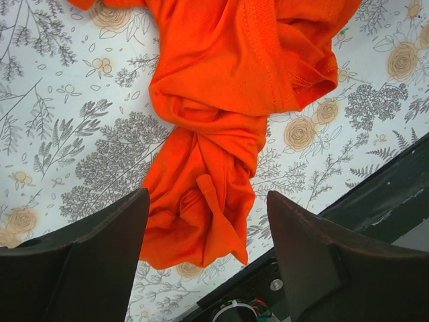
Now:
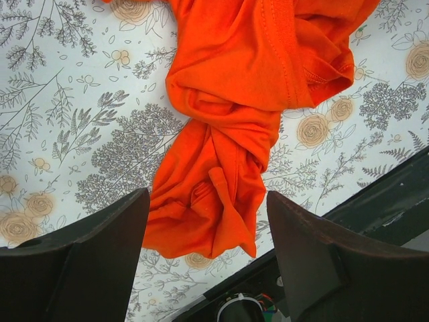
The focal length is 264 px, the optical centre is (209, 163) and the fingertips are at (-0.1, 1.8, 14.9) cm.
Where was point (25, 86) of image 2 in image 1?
[2, 98]
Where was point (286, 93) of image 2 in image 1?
[272, 97]
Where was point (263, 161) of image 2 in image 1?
[251, 166]
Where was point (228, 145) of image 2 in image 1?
[215, 152]
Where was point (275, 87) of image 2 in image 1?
[260, 92]
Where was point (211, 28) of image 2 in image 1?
[194, 34]
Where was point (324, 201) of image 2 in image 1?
[314, 203]
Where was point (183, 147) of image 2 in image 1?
[169, 156]
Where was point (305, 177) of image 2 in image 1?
[294, 180]
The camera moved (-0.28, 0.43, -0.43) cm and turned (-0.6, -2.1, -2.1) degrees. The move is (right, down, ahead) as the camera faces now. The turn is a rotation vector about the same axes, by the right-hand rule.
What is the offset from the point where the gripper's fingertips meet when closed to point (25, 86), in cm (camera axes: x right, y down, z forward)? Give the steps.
In image 1: (2, 98)
Lens distortion: small
With the camera's turn undone = (2, 98) rotated by (0.6, 2.1, 2.1) degrees = (19, 90)
Disparity in x = 19 − 25 = -6 px, too small to triangulate
Depth by eye ≈ 25.7 cm
Right of the camera ≈ -18.2 cm
Down from the camera ≈ -7.6 cm
From the fingertips = (right, down, depth) − fingertips = (-18.2, -7.6, 25.7) − (-0.1, 1.8, 14.9) = (-18.1, -9.4, 10.8) cm
Would closing now pinch that exact spot? no
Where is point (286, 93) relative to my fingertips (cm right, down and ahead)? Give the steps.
In image 1: (272, 97)
Lens distortion: small
With the camera's turn undone = (272, 97) rotated by (0.6, 2.1, 2.1) degrees = (285, 96)
Disparity in y = 96 − 93 = 3 px, too small to triangulate
Depth by eye ≈ 24.3 cm
Right of the camera = (x − centre x) × depth / focal length = (286 − 209) × 24.3 / 264 = 7.1 cm
Down from the camera = (y − centre y) × depth / focal length = (93 − 163) × 24.3 / 264 = -6.4 cm
From the fingertips = (right, down, depth) − fingertips = (7.1, -6.4, 24.3) − (-0.1, 1.8, 14.9) = (7.2, -8.2, 9.4) cm
Would closing now pinch that exact spot? no
